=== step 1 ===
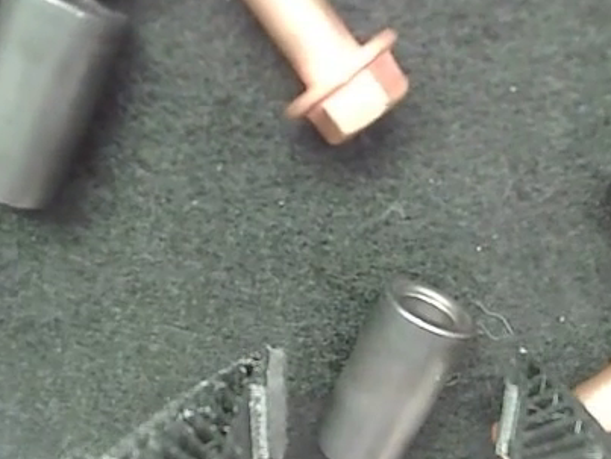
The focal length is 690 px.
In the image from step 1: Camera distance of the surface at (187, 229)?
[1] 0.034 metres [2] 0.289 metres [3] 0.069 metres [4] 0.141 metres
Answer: 4
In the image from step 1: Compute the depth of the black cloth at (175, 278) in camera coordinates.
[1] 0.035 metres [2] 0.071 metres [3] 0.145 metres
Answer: 3
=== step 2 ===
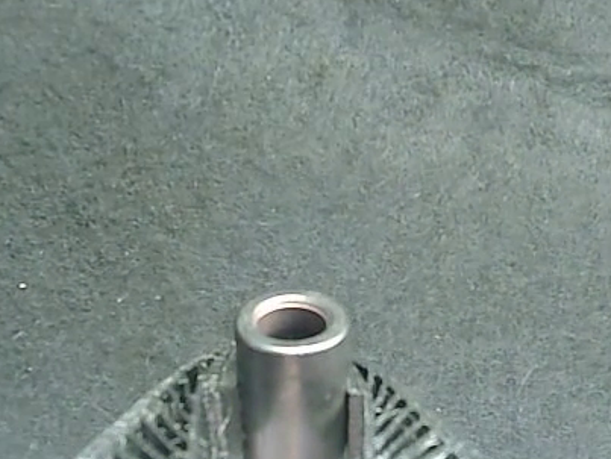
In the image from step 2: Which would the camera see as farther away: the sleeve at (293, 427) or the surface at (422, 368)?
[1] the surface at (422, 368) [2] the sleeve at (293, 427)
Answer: 1
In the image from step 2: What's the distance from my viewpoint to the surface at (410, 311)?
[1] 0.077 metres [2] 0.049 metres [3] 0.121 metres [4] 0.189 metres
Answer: 4
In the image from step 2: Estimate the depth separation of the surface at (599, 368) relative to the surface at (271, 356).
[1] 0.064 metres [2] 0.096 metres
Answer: 2
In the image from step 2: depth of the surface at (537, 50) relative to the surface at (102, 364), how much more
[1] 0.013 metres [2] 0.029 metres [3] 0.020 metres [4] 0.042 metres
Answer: 4
